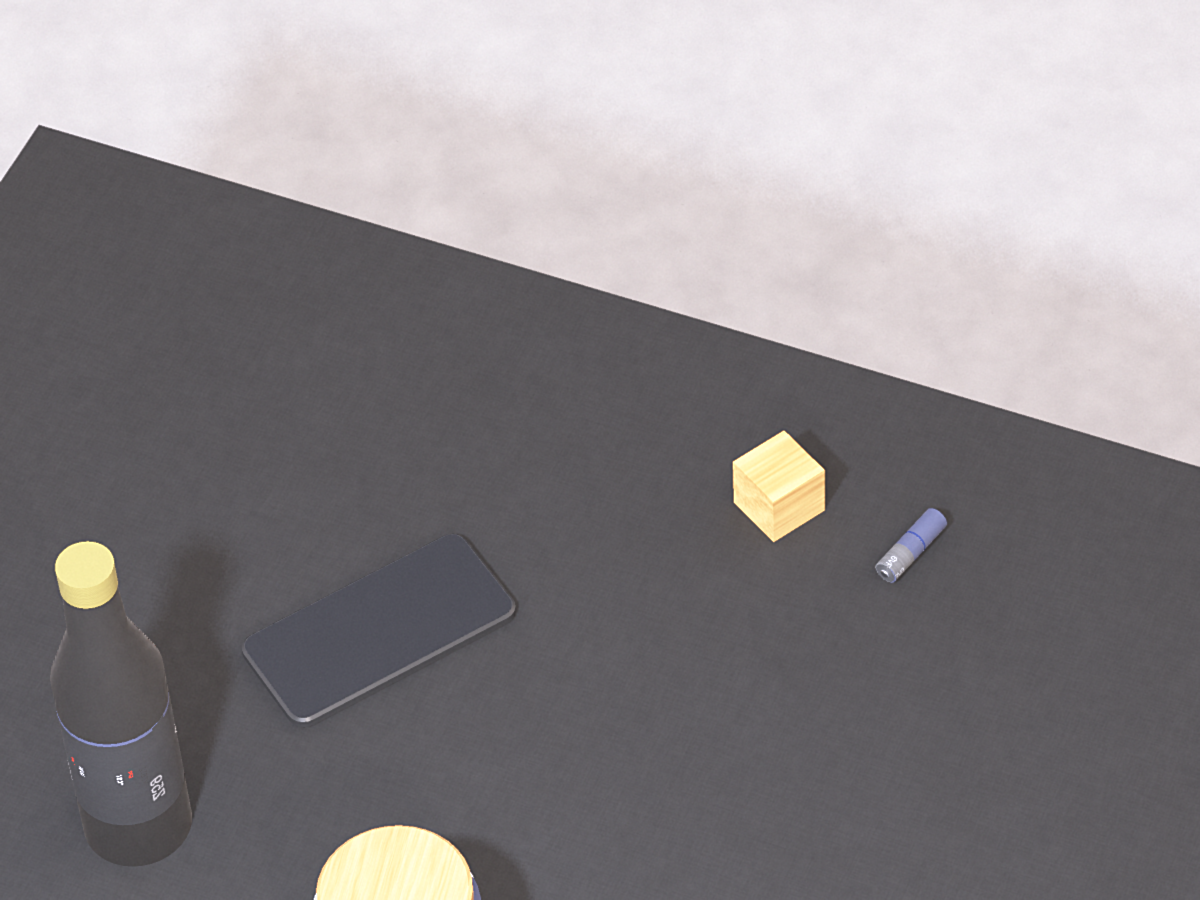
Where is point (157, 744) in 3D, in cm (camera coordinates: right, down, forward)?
(-23.5, 15.6, 242.8)

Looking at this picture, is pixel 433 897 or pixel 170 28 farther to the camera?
pixel 170 28

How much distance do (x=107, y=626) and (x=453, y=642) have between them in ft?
0.912

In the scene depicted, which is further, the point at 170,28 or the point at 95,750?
the point at 170,28

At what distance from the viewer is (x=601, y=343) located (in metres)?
2.721

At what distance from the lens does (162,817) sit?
2.474 meters

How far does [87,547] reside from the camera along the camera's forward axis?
2.345 meters

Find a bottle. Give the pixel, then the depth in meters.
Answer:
(116,718), 2.392 meters

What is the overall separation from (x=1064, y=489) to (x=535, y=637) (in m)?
0.319

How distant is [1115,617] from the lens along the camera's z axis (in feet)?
8.460

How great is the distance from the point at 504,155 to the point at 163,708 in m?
1.714

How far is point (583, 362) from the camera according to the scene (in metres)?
2.712

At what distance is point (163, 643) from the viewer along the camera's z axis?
8.508 feet

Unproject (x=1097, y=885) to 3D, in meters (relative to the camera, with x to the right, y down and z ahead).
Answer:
(0.268, 0.234, 2.466)

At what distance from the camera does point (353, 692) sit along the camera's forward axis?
2556 mm

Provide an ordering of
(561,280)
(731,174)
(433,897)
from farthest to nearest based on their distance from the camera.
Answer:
(731,174) > (561,280) > (433,897)

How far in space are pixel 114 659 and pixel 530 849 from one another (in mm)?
269

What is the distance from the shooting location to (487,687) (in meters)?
2.565
